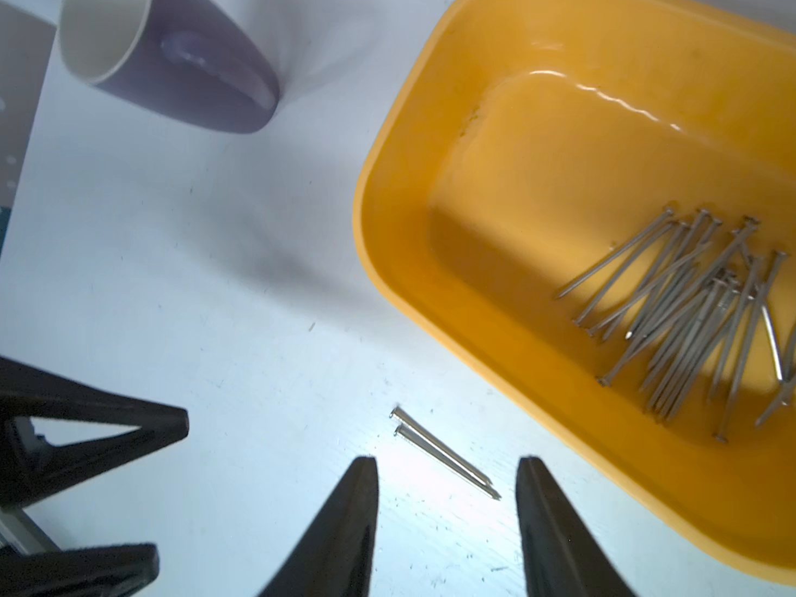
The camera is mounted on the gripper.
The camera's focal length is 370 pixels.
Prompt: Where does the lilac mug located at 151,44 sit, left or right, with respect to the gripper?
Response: left

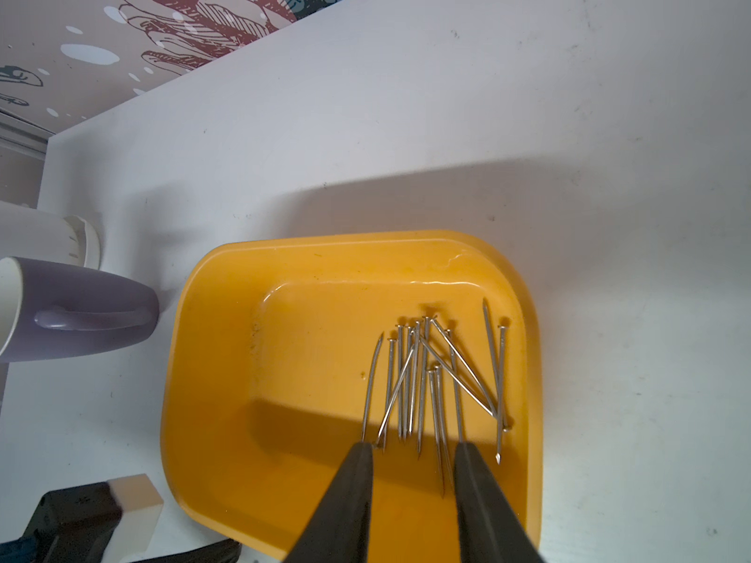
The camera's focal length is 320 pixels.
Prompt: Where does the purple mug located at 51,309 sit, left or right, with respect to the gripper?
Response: left

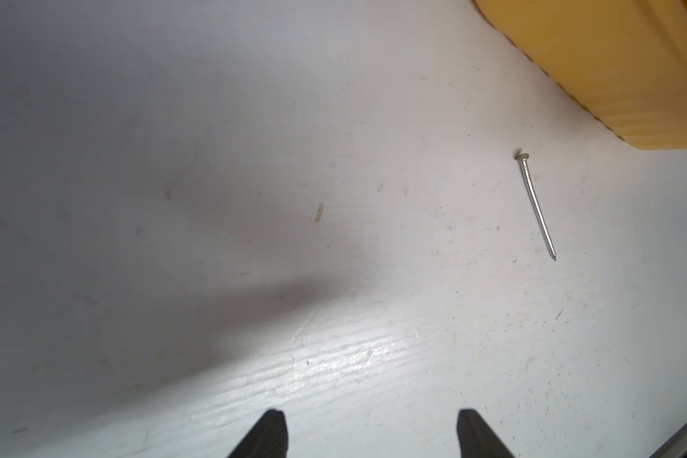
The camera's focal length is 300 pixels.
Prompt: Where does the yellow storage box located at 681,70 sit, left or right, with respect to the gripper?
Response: right

